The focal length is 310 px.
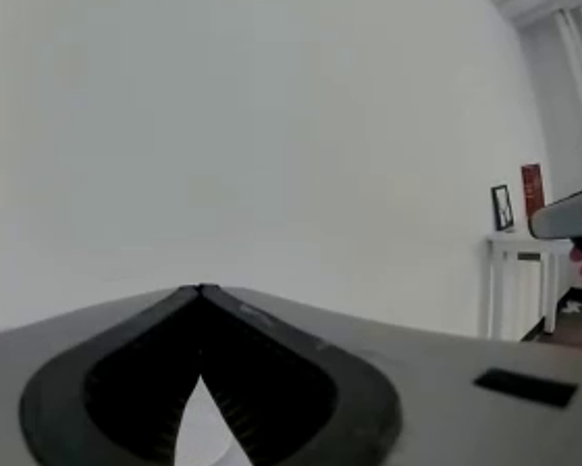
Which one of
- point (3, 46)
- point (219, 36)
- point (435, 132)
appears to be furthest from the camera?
point (435, 132)

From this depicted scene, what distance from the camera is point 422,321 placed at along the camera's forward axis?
1.193 m

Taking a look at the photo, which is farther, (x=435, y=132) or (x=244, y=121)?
(x=435, y=132)

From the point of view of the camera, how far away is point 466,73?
4.364 ft

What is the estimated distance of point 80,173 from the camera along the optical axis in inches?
23.64

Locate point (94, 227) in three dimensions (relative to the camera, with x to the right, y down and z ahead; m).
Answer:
(-0.439, 0.009, 0.631)

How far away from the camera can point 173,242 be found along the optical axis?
0.729 m

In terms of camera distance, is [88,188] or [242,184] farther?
[242,184]

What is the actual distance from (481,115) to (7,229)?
72.12 inches

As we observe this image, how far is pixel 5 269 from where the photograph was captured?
21.00 inches

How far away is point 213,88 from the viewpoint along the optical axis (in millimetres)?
745

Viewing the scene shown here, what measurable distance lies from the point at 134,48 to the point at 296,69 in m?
0.485

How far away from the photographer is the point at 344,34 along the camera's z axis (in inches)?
37.76

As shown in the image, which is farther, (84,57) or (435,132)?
(435,132)

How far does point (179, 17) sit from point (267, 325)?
0.884 m

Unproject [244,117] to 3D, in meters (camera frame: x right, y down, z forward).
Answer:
(-0.116, -0.305, 0.795)

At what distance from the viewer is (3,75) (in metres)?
0.466

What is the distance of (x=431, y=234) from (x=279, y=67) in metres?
0.802

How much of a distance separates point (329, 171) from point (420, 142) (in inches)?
17.64

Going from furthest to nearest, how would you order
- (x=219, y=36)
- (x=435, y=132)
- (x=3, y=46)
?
(x=435, y=132), (x=219, y=36), (x=3, y=46)

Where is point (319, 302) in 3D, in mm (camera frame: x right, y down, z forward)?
(82, 198, 951)

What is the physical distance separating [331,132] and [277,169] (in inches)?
8.91

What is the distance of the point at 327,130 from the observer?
934mm
